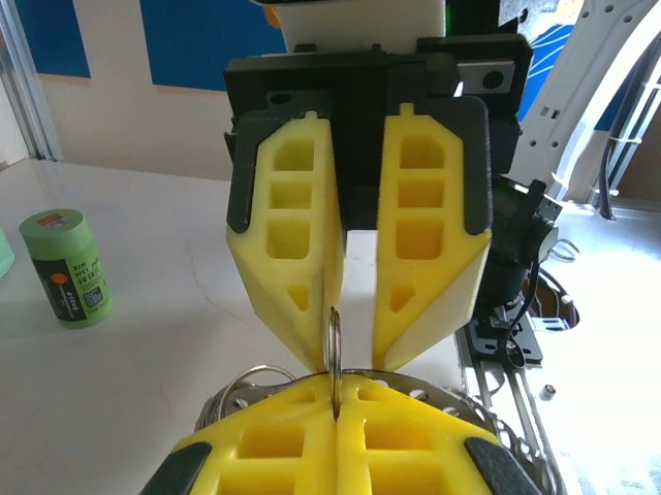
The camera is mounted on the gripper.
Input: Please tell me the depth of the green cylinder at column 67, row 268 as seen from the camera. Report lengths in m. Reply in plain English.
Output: The depth is 0.355 metres.
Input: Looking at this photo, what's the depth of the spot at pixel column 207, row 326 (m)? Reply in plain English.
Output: Approximately 0.408 metres.
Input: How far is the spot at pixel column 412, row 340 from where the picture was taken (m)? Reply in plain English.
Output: It's 0.091 metres away.
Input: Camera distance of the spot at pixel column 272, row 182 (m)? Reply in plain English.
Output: It's 0.103 metres away.
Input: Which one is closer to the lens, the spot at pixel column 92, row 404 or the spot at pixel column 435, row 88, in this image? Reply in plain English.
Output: The spot at pixel column 435, row 88 is nearer the lens.
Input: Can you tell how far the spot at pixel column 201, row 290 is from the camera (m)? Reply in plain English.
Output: Roughly 0.452 metres from the viewpoint.
